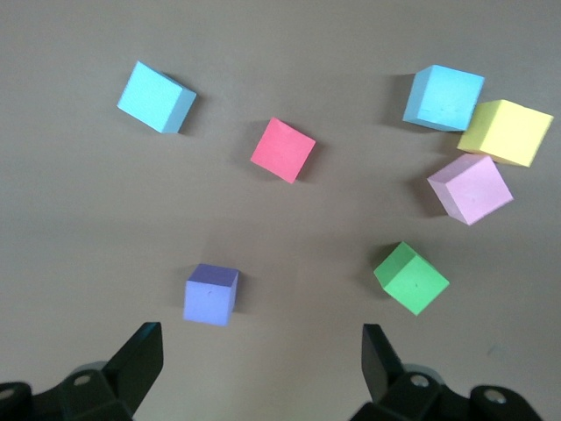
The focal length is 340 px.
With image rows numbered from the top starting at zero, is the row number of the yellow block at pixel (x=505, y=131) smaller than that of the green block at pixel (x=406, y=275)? yes
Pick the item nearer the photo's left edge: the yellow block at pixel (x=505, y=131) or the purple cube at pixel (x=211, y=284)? the purple cube
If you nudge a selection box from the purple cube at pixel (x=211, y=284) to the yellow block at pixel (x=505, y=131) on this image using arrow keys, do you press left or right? right
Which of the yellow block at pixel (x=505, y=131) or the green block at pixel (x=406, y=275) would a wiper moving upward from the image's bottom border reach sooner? the green block
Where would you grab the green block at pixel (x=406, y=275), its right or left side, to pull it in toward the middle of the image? left
